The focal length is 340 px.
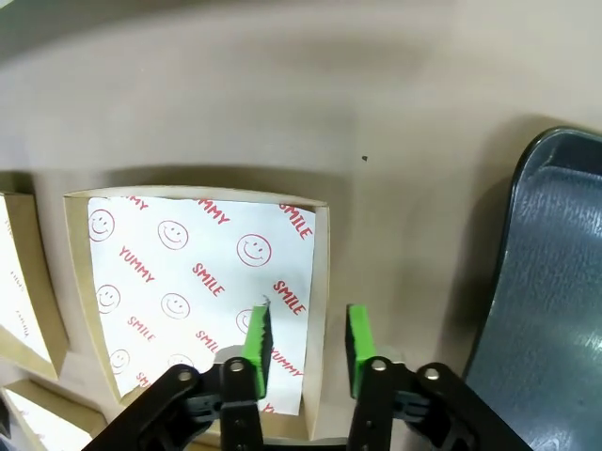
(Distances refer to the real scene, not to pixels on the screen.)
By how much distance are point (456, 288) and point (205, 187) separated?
138mm

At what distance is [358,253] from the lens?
16.6cm

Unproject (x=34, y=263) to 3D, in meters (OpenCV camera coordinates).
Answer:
(-0.181, 0.021, 0.180)

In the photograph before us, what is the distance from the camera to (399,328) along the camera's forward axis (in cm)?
17.7

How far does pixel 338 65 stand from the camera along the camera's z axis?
0.139 meters

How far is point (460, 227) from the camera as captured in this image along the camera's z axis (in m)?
0.156

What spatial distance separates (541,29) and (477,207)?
102mm

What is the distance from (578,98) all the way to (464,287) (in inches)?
4.84

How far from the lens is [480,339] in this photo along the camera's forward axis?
0.473ft

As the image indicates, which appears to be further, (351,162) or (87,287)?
(87,287)

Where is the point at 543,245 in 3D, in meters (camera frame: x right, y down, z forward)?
(0.128, 0.007, 0.149)

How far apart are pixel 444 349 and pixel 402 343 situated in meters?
0.027

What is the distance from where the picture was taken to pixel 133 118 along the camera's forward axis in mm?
156

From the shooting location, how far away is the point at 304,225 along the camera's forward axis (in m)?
0.164

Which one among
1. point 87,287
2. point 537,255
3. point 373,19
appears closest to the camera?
point 373,19

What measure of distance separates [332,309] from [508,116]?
0.439 feet

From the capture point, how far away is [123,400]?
19.5 cm

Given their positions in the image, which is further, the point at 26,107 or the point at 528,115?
the point at 26,107

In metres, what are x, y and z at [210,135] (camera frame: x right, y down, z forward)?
(-0.044, -0.047, 0.156)

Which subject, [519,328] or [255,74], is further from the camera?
[519,328]

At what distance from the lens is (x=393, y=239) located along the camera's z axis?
0.162m

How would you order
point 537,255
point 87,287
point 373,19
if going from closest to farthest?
1. point 373,19
2. point 537,255
3. point 87,287
